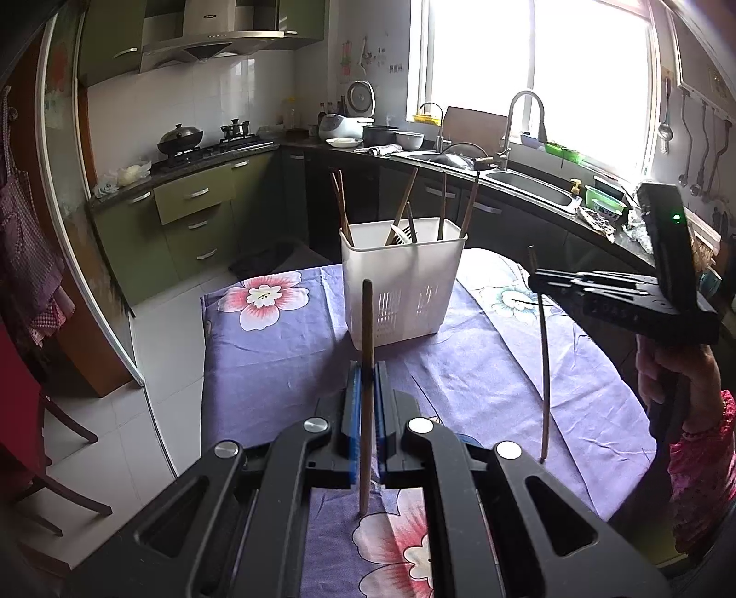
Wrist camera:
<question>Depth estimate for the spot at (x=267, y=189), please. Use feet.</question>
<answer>Close to 5.6 feet.</answer>
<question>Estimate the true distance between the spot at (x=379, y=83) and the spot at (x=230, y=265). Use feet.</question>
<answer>I'd say 5.3 feet.</answer>
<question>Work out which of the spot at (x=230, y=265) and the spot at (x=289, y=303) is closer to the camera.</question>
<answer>The spot at (x=289, y=303) is in front.</answer>
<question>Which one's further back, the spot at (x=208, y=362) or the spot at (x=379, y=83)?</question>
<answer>Farther: the spot at (x=379, y=83)</answer>
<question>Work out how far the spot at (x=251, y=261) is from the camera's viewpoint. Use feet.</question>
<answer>Looks like 6.1 feet.</answer>
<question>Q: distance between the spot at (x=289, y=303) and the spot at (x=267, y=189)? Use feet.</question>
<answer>That's roughly 5.0 feet.</answer>
